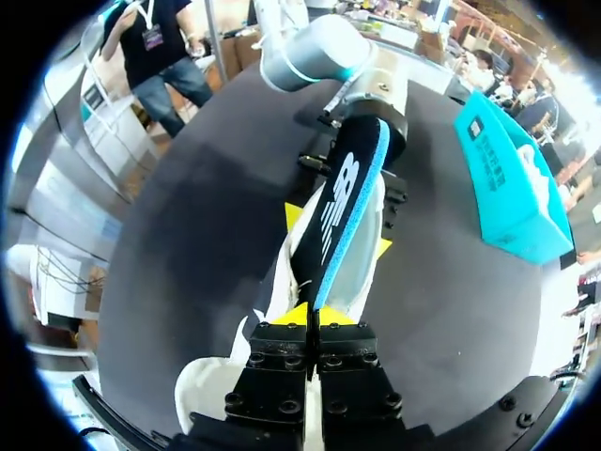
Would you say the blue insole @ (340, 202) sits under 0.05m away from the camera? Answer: no
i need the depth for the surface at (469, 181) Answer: 0.317m
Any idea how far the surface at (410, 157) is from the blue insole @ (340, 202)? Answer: 0.292m
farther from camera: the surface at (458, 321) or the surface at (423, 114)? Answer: the surface at (423, 114)
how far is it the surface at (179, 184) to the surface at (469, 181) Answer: 0.558m
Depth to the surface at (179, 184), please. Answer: 0.269m
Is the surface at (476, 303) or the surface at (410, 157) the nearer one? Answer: the surface at (476, 303)
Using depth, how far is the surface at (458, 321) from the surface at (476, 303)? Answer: 0.053m
